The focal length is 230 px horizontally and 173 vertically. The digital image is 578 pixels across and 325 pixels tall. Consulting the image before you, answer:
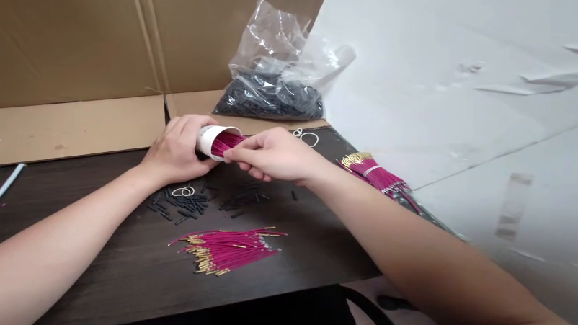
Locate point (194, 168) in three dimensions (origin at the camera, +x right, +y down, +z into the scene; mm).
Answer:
(-140, 12, 325)

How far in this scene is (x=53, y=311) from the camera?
0.19 meters

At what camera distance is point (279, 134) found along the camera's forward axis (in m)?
0.30

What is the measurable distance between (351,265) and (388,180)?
0.17m

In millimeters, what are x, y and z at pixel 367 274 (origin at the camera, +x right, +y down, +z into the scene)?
(91, 183, 338)

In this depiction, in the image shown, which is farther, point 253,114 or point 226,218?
point 253,114

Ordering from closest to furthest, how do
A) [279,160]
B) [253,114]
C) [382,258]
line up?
1. [279,160]
2. [382,258]
3. [253,114]

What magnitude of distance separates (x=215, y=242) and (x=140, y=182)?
0.14m

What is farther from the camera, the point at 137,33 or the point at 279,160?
the point at 137,33

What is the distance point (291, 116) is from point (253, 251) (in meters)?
0.33

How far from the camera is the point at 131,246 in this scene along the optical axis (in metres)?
0.26

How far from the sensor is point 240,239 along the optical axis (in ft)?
0.99

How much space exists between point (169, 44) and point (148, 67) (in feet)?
0.24

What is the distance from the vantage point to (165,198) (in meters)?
0.32

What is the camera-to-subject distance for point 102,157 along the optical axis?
323 millimetres

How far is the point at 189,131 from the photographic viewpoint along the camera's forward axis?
29.8 centimetres

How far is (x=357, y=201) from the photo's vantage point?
282 millimetres

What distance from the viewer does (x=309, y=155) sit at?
283mm

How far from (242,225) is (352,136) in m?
0.31

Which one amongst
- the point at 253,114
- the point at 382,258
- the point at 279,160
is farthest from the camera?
the point at 253,114

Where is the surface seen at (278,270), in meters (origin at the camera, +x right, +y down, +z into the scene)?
(-0.015, 0.174, 0.300)

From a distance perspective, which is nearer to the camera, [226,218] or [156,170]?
[156,170]

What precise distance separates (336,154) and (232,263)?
325mm
